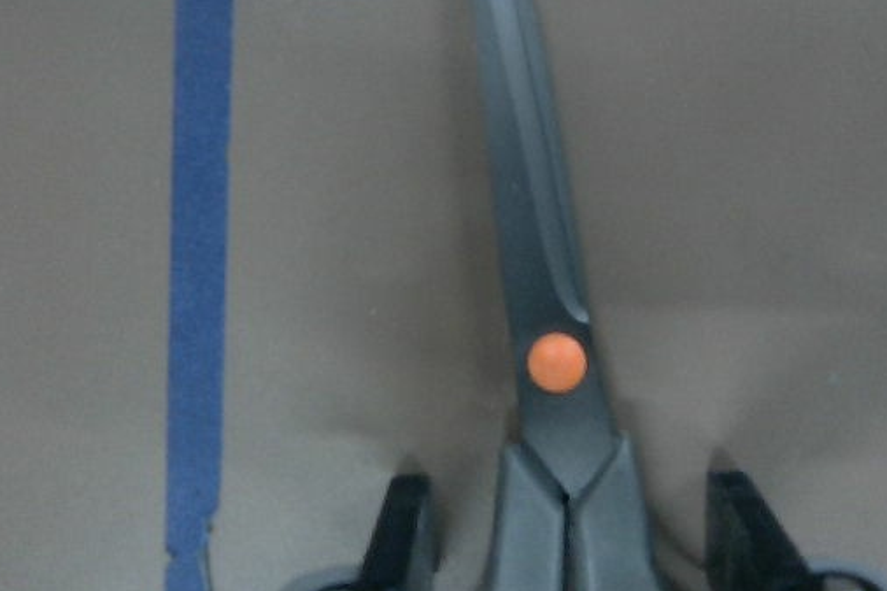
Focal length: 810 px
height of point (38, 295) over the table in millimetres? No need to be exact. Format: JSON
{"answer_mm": 0}
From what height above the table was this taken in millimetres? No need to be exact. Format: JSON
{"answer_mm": 145}
